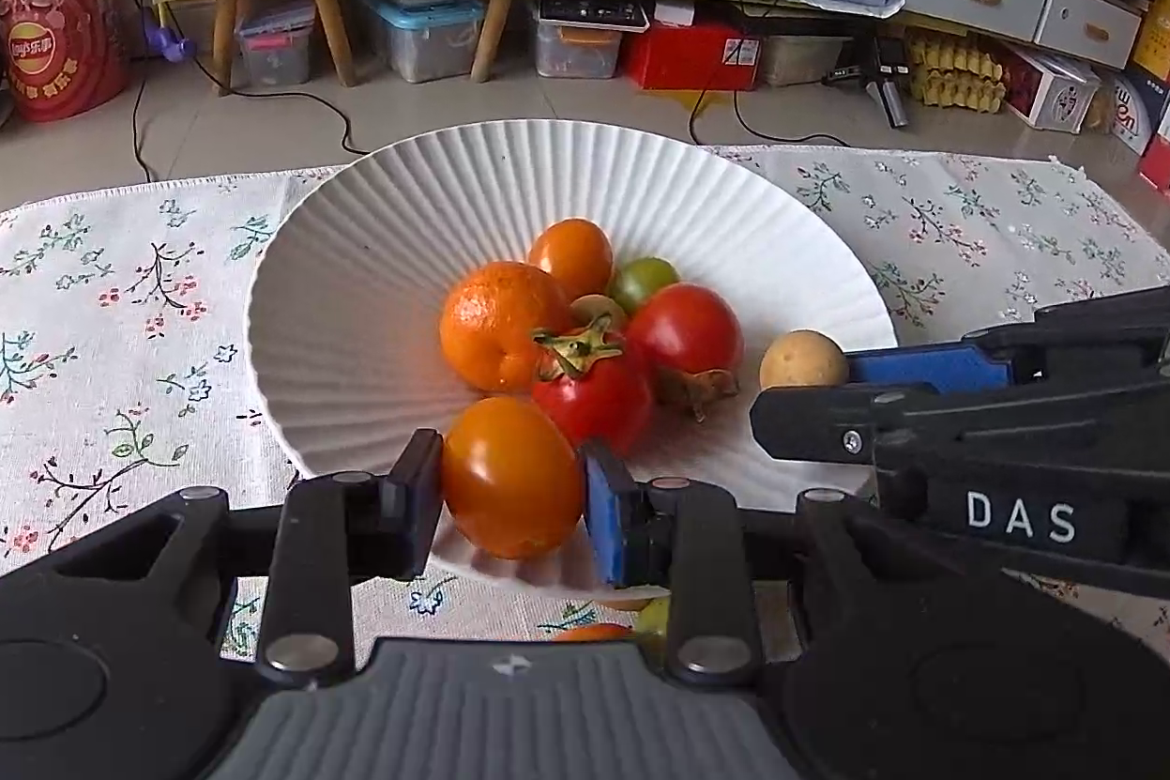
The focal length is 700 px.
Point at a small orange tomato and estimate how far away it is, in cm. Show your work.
Location: (572, 256)
Endpoints: (546, 228), (607, 286)
Apparent size = √((607 - 546)² + (286 - 228)²) = 84 px
Real size ≈ 3.0 cm
Depth = focal length × real size / apparent size = 700 × 3.0 / 84 = 25.0 cm
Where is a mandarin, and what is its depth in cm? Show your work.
Location: (498, 330)
Endpoints: (465, 382), (538, 267)
Apparent size = √((538 - 465)² + (382 - 267)²) = 136 px
Real size ≈ 4.1 cm
Depth = focal length × real size / apparent size = 700 × 4.1 / 136 = 21.1 cm
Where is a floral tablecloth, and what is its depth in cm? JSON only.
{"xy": [63, 323], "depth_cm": 24.4}
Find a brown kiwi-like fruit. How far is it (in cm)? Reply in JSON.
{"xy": [802, 360], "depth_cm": 16.3}
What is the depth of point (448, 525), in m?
0.15
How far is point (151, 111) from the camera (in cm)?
102.5
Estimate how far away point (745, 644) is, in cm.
6.1
